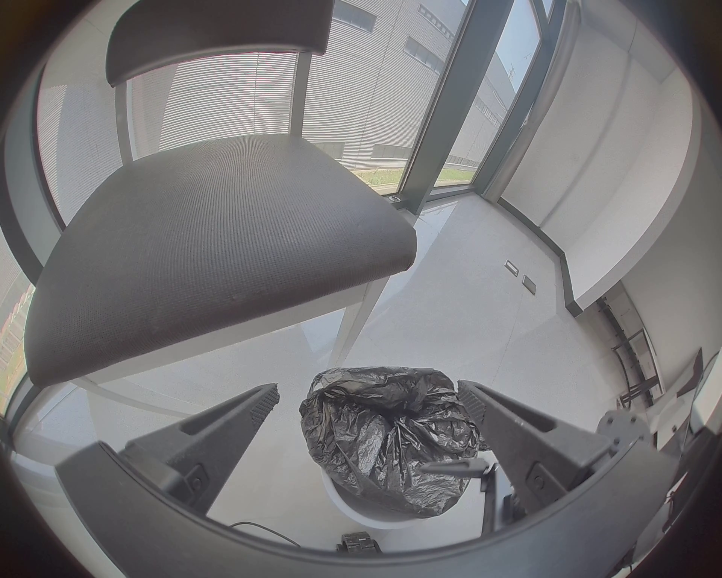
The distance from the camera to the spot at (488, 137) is 54.5 inches.
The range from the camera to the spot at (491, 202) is 74.1 inches.
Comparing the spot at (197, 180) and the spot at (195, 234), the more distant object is the spot at (197, 180).
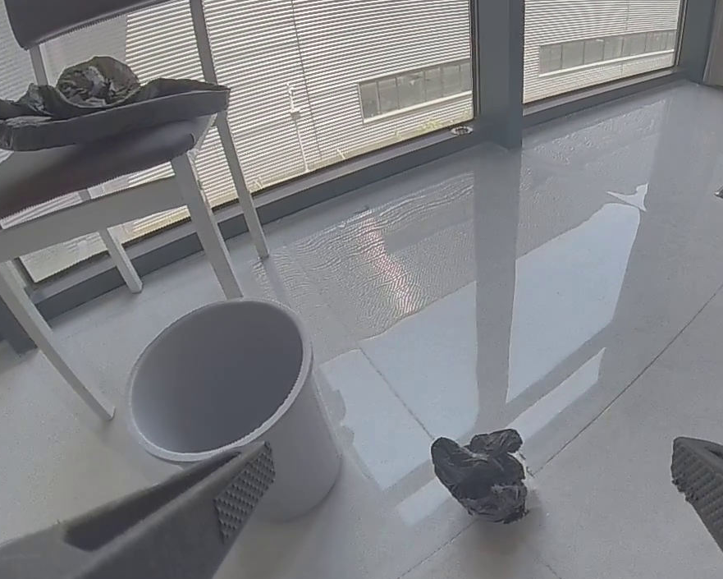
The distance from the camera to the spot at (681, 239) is 32.2 inches.
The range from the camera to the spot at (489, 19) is 42.5 inches.
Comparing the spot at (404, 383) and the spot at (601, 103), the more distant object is the spot at (601, 103).
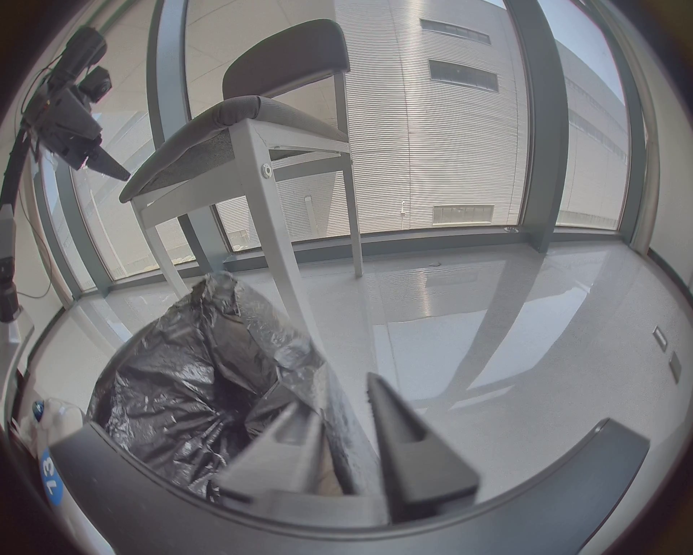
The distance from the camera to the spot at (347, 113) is 14.5 inches.
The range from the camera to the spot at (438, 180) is 25.4 inches.
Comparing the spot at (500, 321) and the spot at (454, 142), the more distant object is the spot at (454, 142).
